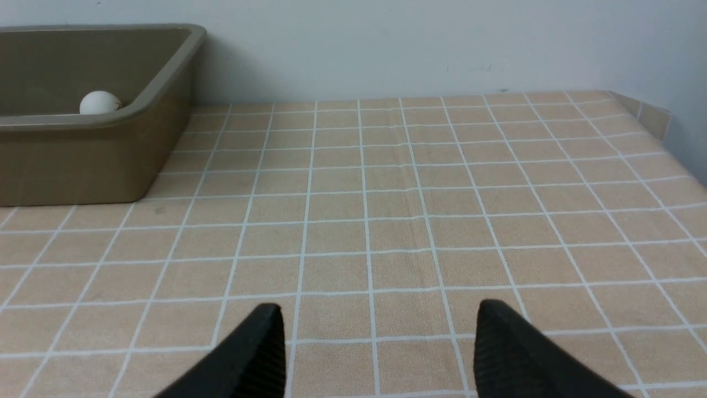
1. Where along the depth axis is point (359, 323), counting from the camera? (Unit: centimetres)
31.2 centimetres
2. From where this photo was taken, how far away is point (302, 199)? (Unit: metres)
0.420 metres
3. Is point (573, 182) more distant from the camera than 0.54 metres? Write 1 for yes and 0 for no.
0
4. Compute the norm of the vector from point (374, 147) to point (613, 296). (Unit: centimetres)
25.1 centimetres
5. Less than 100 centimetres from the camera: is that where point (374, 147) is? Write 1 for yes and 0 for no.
1
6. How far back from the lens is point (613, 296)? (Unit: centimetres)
32.7 centimetres
